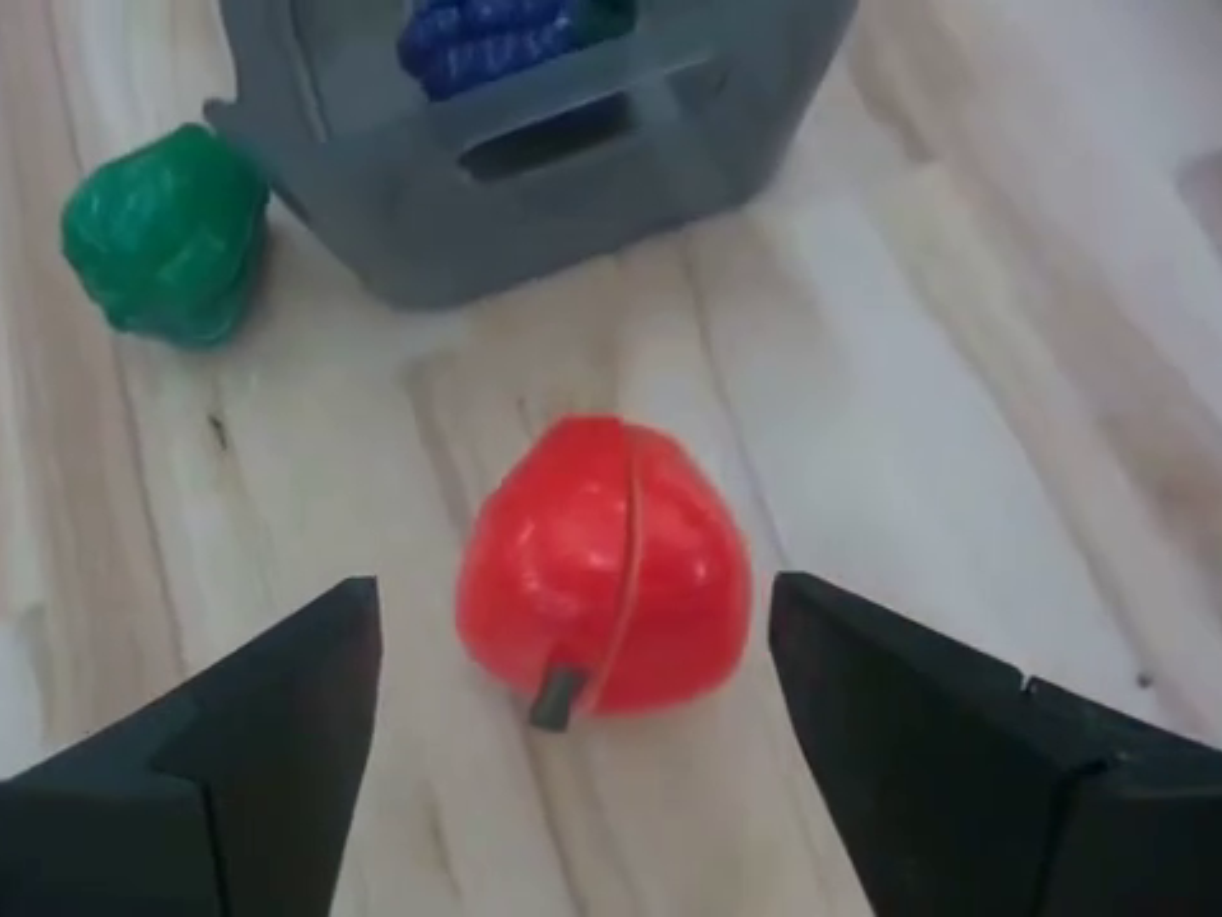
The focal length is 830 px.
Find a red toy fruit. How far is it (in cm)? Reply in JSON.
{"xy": [607, 564], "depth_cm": 14.9}
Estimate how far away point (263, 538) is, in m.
0.215
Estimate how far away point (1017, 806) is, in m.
0.063
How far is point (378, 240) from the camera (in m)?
0.182
